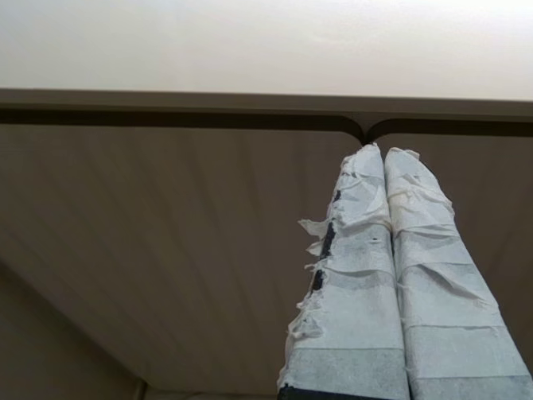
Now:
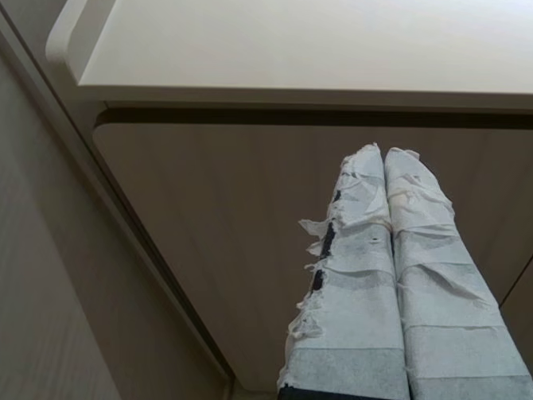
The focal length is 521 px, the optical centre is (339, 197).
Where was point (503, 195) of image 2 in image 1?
[296, 194]
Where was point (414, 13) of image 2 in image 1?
[184, 12]
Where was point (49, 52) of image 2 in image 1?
out of view
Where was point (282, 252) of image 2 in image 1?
[113, 250]
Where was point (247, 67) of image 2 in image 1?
out of view
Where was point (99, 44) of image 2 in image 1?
out of view
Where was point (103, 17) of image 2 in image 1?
out of view
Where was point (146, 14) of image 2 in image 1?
out of view
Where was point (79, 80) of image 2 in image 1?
out of view
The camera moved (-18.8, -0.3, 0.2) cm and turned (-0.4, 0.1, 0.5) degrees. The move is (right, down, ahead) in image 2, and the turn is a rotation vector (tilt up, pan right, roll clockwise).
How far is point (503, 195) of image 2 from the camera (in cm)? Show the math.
In image 1: (296, 194)
Lens distortion: small
With the camera's turn undone = (296, 194) rotated by (0.4, -0.1, -0.5) degrees = (295, 191)
Disparity in x = 295 - 503 = -208 px
Pixels from centre = 295 - 339 = -44 px
Depth = (focal length * move right - pixels from centre * move ahead) / disparity = (521 * (-18.8) - (-44) * 0.2) / (-208) = (-9794.8 - (-8.8)) / (-208) = -9786 / (-208) = 47.0 cm
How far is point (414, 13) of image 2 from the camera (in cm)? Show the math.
In image 1: (184, 12)
Lens distortion: small
With the camera's turn undone = (184, 12) rotated by (0.4, -0.1, -0.5) degrees = (181, 9)
Disparity in x = 181 - 414 = -233 px
Pixels from centre = 181 - 339 = -158 px
Depth = (focal length * move right - pixels from centre * move ahead) / disparity = (521 * (-18.8) - (-158) * 0.2) / (-233) = (-9794.8 - (-31.6)) / (-233) = -9763.2 / (-233) = 41.9 cm
